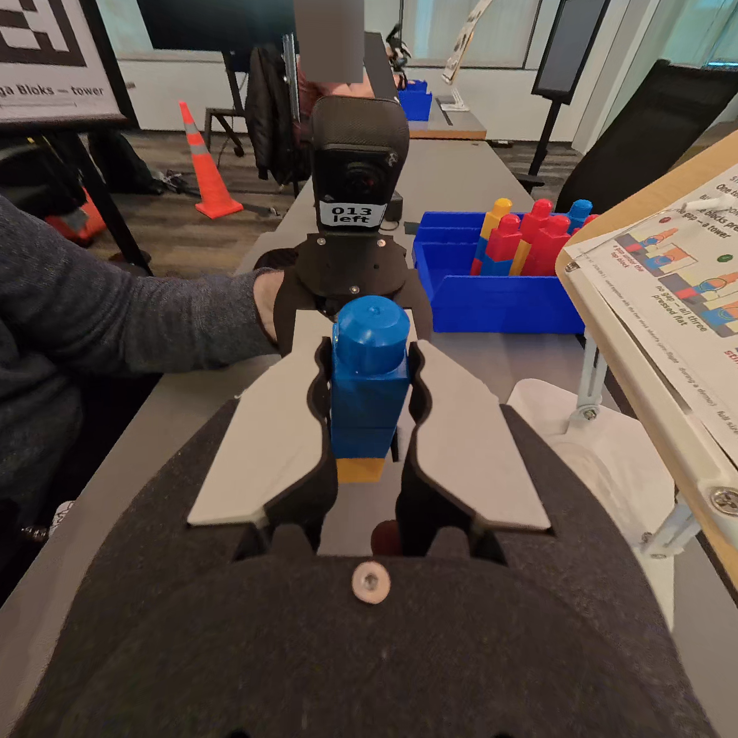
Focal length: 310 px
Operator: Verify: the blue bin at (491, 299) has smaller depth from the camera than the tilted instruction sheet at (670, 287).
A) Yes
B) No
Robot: B
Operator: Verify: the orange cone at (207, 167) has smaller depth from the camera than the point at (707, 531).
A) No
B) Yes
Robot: A
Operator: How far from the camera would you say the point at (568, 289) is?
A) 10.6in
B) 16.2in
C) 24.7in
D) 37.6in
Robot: A
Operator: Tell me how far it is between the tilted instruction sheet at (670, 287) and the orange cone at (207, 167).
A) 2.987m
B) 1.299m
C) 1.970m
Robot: A
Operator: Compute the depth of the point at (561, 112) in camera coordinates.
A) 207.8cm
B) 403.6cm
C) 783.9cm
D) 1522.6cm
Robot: B
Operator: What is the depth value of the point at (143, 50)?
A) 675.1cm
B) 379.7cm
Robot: B
